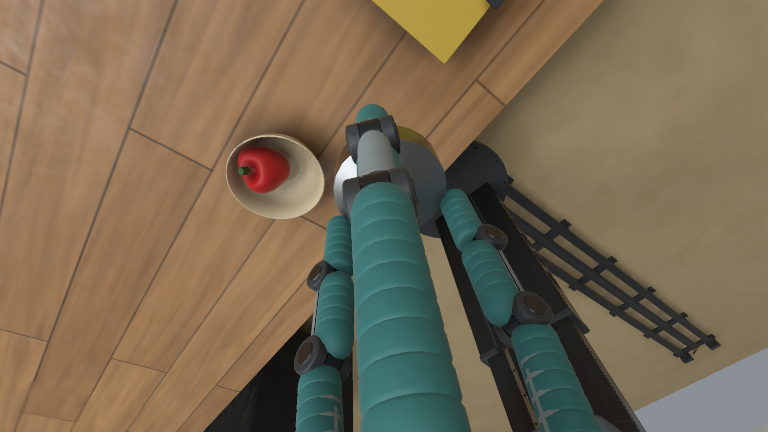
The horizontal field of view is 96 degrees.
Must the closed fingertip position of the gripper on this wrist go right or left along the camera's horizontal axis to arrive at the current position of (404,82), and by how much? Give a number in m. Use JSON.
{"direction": "right", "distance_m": 0.027}

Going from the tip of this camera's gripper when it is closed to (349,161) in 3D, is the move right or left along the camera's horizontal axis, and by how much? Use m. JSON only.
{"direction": "left", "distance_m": 0.021}

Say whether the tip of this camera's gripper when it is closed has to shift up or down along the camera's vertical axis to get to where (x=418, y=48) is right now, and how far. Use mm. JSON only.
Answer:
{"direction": "up", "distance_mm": 233}

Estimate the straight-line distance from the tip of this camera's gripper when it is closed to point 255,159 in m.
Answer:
0.39

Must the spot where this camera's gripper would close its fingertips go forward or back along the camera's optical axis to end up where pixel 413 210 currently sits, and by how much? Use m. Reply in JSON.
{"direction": "back", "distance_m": 0.093}

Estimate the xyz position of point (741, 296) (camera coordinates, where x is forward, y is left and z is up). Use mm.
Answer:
(2294, -2372, -534)

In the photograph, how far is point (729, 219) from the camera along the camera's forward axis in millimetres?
1877

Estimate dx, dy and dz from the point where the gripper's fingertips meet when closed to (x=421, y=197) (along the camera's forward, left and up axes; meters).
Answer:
(0.003, -0.016, 0.000)

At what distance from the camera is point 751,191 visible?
177.5 centimetres

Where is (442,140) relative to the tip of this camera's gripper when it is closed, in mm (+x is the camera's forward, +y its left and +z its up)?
(410, -95, 119)

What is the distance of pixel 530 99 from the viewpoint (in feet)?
4.59

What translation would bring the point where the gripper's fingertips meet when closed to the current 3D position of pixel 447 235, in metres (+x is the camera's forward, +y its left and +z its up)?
(1.117, -0.234, -0.082)

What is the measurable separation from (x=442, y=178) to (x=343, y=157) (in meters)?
0.05

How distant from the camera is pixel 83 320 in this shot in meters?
0.77

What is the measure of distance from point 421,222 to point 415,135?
0.05 metres

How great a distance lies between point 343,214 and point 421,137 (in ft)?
0.19

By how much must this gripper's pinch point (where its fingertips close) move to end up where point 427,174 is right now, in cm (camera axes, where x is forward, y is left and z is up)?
(-0.1, -1.8, 1.2)

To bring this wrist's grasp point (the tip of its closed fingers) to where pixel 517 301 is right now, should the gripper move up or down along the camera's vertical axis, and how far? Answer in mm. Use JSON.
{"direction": "down", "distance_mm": 40}

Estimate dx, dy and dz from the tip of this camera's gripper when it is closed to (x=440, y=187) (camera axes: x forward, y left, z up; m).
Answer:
(0.007, -0.026, 0.006)

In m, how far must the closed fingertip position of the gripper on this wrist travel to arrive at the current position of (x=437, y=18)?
0.33
